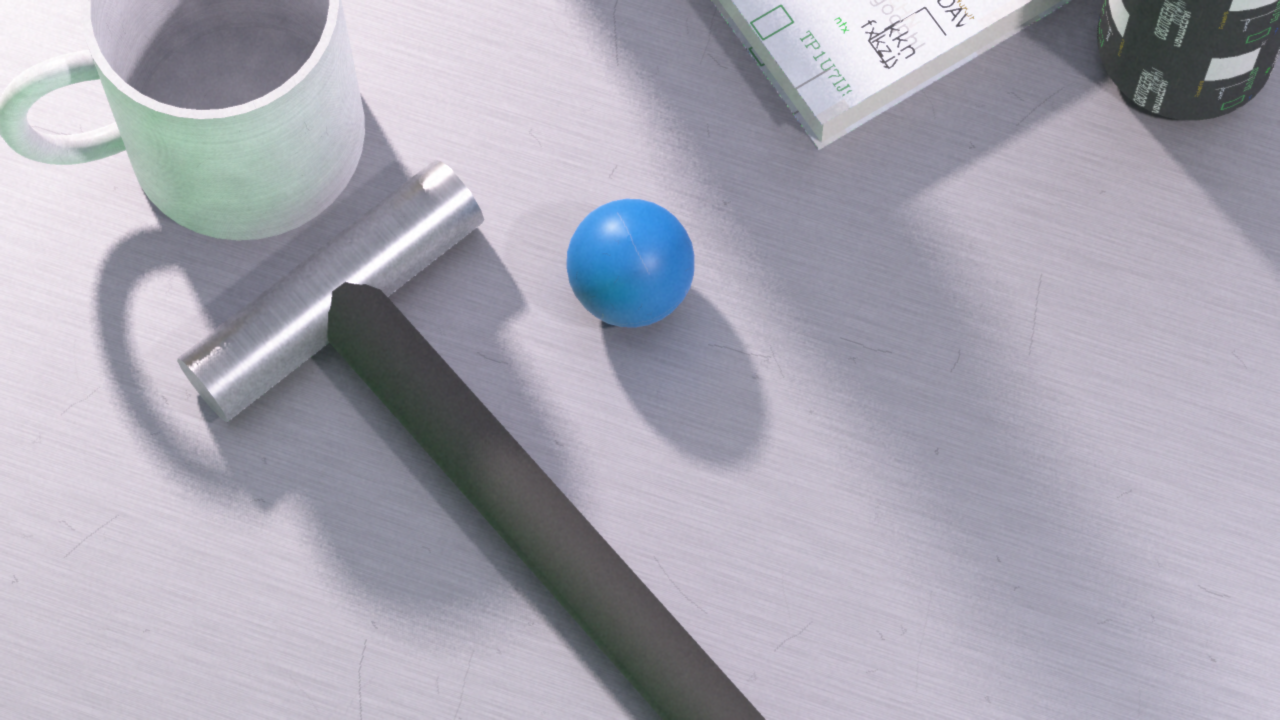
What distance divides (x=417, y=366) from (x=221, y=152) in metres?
0.095

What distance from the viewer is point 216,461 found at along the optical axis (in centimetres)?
109.7

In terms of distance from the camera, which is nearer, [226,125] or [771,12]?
[226,125]

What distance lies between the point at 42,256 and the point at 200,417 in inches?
3.20

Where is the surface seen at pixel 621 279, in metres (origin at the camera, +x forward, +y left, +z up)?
(1.078, 0.006, 0.026)

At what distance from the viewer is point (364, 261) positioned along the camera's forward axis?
1.094 m

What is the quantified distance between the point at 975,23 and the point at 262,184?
0.249m

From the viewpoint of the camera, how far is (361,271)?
1094 millimetres

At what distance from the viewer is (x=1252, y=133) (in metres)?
1.137

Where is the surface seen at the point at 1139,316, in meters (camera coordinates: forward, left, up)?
(1.114, -0.168, 0.015)

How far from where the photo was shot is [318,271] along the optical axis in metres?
1.093

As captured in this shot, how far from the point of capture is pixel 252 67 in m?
1.144

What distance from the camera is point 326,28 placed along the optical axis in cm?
104.4

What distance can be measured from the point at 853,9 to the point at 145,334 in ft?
0.870

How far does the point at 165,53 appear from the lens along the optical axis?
1141mm
